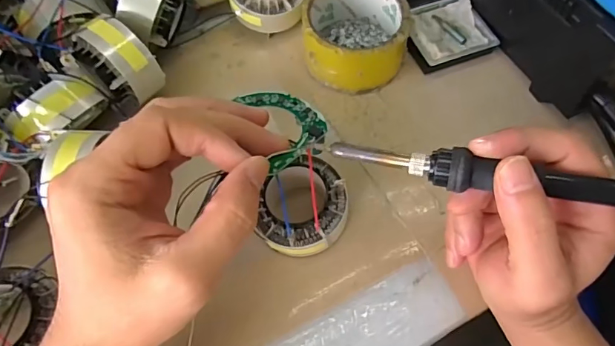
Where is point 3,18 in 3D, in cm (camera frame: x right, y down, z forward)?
(-23.0, -11.8, 35.7)

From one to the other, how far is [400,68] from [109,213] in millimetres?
273

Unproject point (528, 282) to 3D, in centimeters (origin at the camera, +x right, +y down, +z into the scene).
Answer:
(10.3, 5.1, 19.8)

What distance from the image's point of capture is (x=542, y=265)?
0.629 ft

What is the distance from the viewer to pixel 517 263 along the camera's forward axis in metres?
0.200

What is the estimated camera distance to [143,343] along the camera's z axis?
20.0cm

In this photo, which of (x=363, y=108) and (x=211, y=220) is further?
(x=363, y=108)

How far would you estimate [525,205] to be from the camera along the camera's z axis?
7.53 inches

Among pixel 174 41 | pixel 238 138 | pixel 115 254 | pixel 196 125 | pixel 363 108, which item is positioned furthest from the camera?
pixel 174 41

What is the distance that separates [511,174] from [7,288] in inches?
10.80

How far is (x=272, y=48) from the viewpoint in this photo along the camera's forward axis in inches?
15.68

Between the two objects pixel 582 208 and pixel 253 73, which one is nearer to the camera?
pixel 582 208

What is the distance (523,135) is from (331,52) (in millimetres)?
172

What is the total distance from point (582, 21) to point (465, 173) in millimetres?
177

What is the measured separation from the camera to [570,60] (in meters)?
0.309

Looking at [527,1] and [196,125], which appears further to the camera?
[527,1]

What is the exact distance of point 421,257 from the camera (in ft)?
1.002

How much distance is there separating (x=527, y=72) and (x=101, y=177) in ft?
1.071

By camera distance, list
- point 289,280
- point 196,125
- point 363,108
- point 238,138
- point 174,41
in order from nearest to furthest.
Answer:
point 196,125, point 238,138, point 289,280, point 363,108, point 174,41

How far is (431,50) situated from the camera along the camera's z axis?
36.4cm

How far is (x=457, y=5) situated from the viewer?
38.6 centimetres

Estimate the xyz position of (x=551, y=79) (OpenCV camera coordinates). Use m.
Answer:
(0.192, -0.073, 0.332)

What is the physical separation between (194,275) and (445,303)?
0.183m
